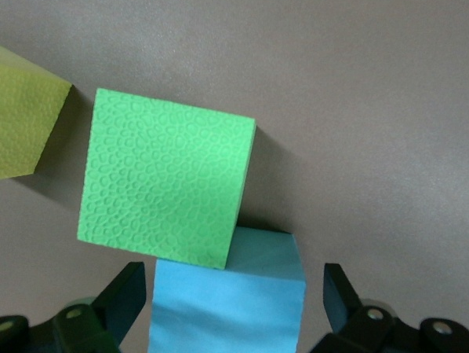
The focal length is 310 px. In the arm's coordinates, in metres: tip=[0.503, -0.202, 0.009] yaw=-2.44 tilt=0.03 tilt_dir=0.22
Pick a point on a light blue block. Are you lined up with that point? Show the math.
Light blue block: at (227, 301)
Going straight down, the gripper lands at: (234, 282)
Gap right in the image: about 0.001 m
Gap up in the image: about 0.012 m (measured parallel to the ground, though from here the point appears below the landing spot)
Image right, in the arm's axes = (cos(yaw), sin(yaw)) = (cos(-2.44), sin(-2.44)) = (-0.764, -0.645)
Image up, in the arm's axes = (-sin(yaw), cos(yaw)) = (0.645, -0.764)
Move = gap right * image right + gap up * image up = 0.001 * (-0.764, -0.645) + 0.012 * (0.645, -0.764) = (0.007, -0.010) m
New position = tip + move = (0.503, -0.202) + (0.007, -0.010) = (0.510, -0.212) m
Length of the move = sqrt(0.007^2 + (-0.010)^2) = 0.012 m
Lined up (within 0.02 m)? 0.012 < 0.02, so yes
